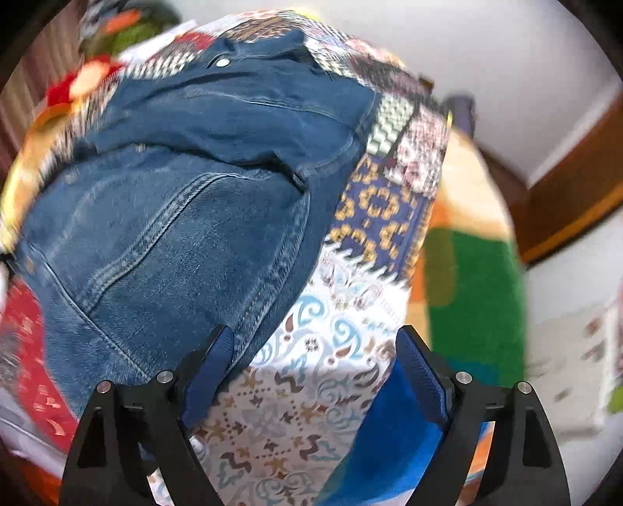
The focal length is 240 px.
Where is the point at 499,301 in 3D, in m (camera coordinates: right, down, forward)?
(0.189, 0.040, 0.188)

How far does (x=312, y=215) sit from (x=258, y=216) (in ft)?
0.148

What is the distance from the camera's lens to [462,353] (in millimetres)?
164

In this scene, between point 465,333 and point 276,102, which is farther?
point 276,102

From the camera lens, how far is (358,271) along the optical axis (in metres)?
0.185

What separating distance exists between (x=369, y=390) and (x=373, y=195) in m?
0.193

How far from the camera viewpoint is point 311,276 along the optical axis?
0.165m

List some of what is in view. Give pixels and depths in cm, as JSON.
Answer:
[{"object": "patchwork bedspread", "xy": [311, 389], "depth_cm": 12.3}]

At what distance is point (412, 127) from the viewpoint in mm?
309

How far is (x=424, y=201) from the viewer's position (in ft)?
0.808

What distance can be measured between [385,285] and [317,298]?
61mm

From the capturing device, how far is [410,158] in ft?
0.915

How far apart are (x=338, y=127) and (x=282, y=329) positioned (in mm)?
232

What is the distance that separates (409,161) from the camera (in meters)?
0.276

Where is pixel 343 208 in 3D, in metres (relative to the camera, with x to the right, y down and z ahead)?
(0.028, -0.052, 0.226)

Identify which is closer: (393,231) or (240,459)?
(240,459)

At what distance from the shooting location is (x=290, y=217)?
181 millimetres

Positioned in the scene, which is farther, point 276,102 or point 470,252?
point 276,102
